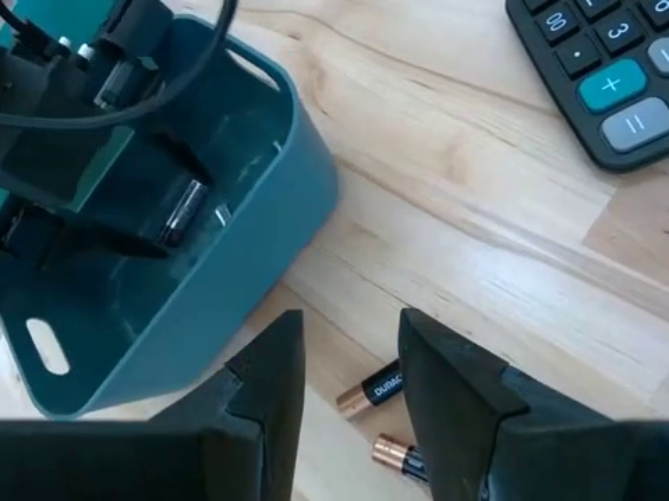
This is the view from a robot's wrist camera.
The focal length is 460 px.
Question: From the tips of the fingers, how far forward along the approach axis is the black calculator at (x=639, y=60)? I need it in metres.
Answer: 0.111 m

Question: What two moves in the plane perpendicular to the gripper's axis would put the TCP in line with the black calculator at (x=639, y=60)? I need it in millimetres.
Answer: right 131 mm, up 66 mm

